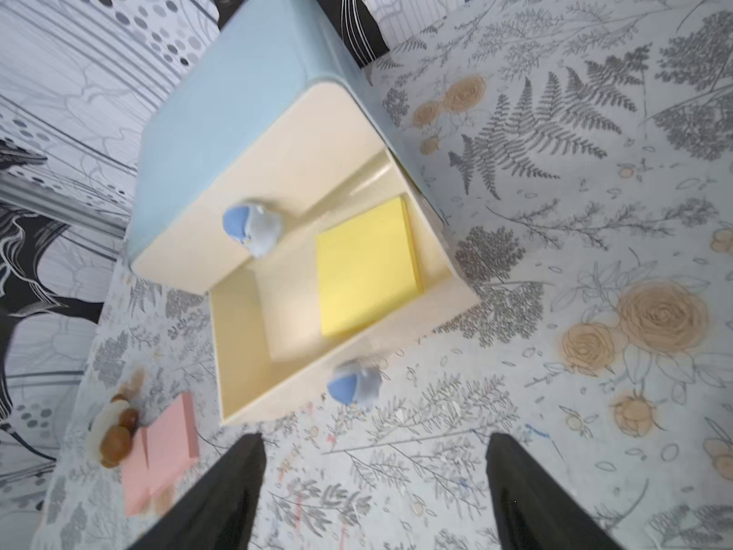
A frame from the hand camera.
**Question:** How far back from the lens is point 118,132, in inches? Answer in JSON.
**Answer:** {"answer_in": 20.1}

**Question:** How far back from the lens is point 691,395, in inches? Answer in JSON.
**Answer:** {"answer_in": 6.3}

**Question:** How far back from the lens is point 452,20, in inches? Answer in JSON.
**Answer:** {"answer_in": 13.3}

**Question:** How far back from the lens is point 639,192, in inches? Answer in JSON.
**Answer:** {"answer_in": 7.8}

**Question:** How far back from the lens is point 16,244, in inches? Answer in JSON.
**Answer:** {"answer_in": 23.8}

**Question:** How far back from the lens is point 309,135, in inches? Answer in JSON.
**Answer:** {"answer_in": 6.3}

